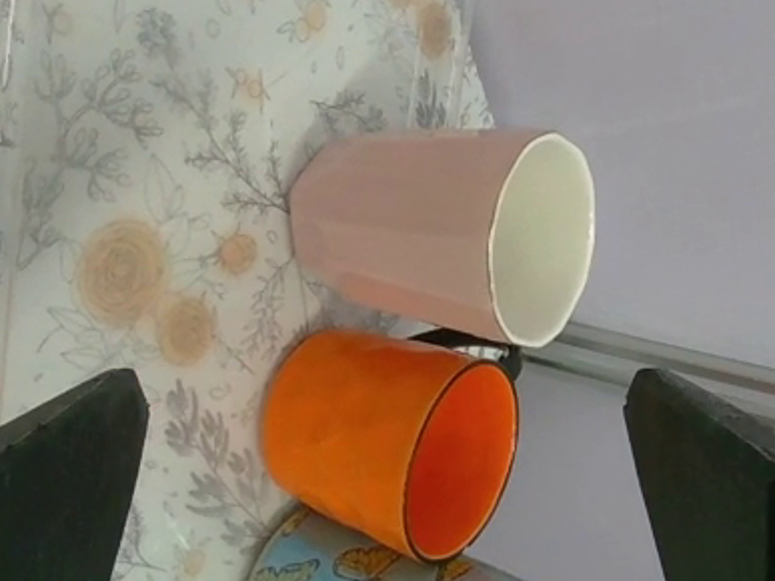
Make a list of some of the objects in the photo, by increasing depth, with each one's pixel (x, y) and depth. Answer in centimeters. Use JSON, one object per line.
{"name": "pink cup", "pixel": [489, 235], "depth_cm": 29.7}
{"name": "orange cup", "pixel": [411, 447], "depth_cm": 33.3}

